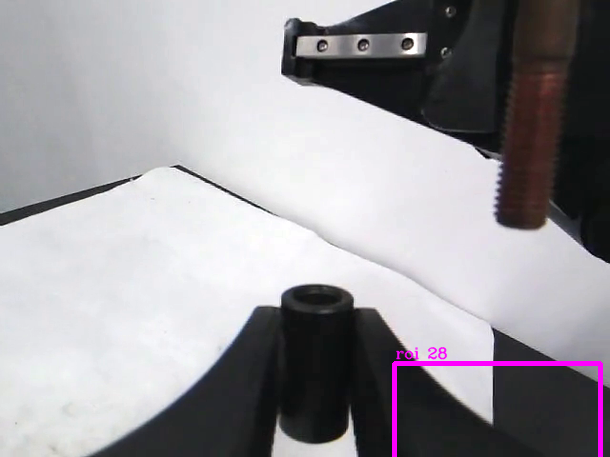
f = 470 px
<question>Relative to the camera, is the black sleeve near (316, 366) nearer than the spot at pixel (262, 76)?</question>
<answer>yes</answer>
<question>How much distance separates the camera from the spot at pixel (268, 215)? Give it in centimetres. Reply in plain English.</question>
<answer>Depth: 78.5 centimeters.</answer>
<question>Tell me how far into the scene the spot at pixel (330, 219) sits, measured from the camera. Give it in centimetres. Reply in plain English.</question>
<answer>It's 76.3 centimeters away.</answer>
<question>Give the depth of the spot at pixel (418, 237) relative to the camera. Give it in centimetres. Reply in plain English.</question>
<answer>Roughly 71.2 centimeters.</answer>
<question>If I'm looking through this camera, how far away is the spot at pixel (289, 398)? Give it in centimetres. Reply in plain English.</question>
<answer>Approximately 10.8 centimeters.</answer>
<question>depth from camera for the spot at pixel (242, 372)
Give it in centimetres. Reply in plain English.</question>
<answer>8.4 centimeters or so.</answer>
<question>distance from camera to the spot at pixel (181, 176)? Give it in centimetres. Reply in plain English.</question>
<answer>Approximately 82.3 centimeters.</answer>
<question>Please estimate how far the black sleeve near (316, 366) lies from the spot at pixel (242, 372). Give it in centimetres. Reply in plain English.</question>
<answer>About 2.5 centimeters apart.</answer>
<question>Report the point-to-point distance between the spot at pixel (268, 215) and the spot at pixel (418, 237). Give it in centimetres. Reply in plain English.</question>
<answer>They're about 24.7 centimeters apart.</answer>
